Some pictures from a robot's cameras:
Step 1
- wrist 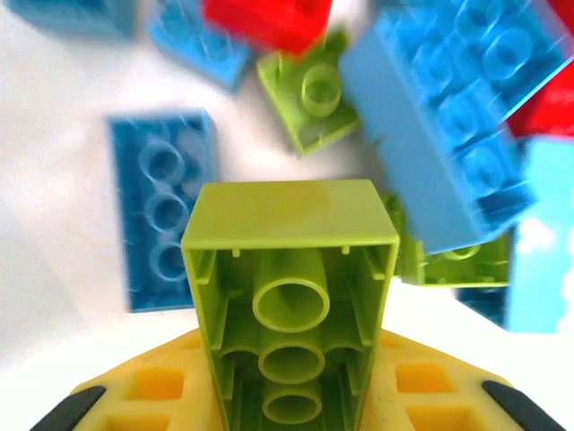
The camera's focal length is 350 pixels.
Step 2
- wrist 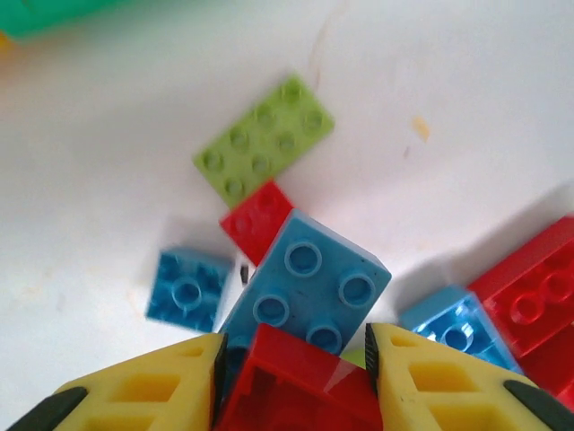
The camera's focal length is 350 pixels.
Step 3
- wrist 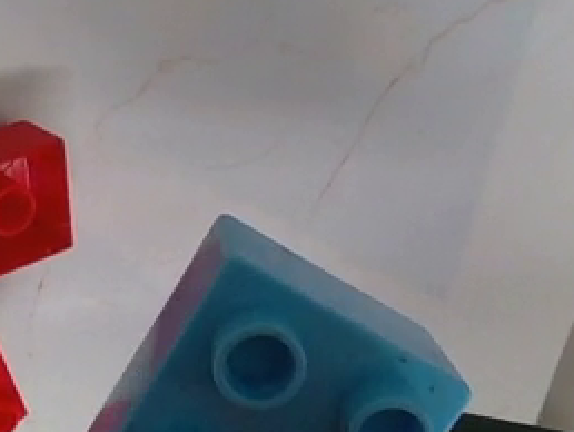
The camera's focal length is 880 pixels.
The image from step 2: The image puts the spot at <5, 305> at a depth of 181 millimeters.
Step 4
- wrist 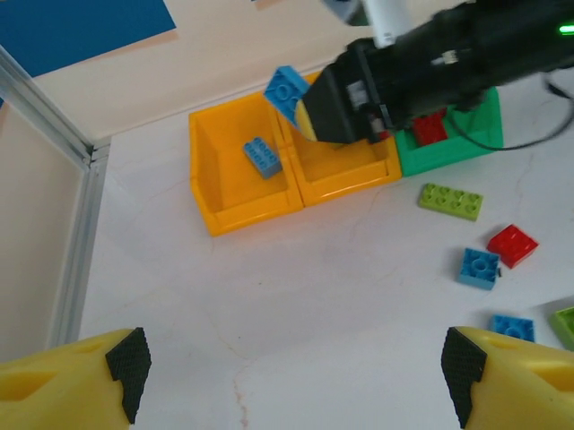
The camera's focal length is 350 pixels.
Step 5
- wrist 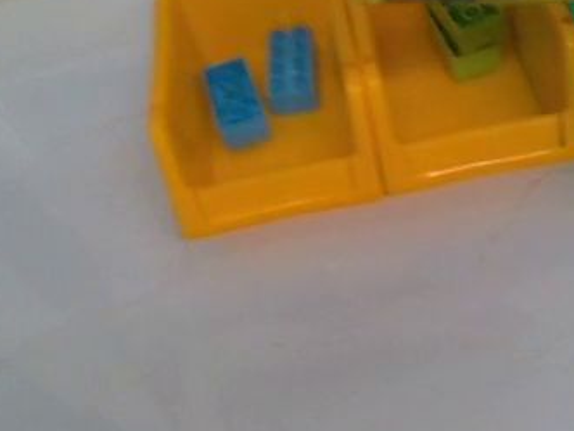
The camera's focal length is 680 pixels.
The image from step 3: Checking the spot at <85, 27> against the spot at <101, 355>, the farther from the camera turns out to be the spot at <101, 355>.
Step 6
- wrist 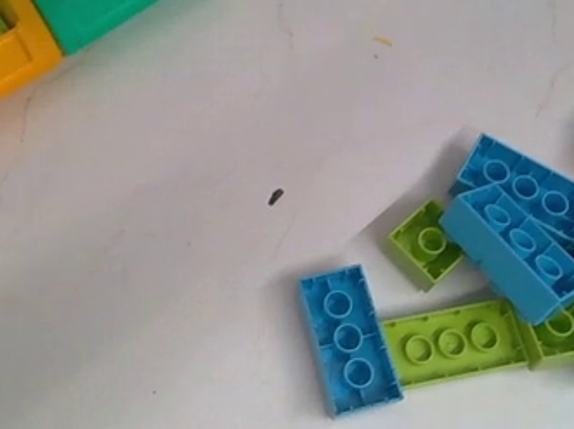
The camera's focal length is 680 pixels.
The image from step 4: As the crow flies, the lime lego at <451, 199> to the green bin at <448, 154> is 52 millimeters.
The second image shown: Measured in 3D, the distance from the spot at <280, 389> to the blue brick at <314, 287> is 27 millimeters.
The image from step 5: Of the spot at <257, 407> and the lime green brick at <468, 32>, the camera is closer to the spot at <257, 407>.
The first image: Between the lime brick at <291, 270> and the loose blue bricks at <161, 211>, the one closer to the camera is the lime brick.
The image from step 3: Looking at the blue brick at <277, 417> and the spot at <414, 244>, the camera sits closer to the blue brick at <277, 417>.
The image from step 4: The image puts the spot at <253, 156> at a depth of 497 millimeters.
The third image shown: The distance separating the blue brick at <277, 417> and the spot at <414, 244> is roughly 330 millimeters.
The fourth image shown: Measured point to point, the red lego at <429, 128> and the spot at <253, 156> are 235 millimeters apart.
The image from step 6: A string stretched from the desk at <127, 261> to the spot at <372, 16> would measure 207 millimeters.
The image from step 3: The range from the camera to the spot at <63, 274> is 263 millimeters.
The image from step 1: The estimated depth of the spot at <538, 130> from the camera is 122 millimeters.
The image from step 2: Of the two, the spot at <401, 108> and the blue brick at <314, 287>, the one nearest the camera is the blue brick at <314, 287>.
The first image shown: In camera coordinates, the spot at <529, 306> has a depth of 114 millimeters.
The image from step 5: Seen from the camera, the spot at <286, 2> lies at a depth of 479 millimeters.
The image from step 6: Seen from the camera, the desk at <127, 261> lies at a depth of 348 millimeters.
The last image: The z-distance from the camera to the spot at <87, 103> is 379 millimeters.
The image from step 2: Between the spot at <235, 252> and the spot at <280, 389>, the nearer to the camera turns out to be the spot at <280, 389>.
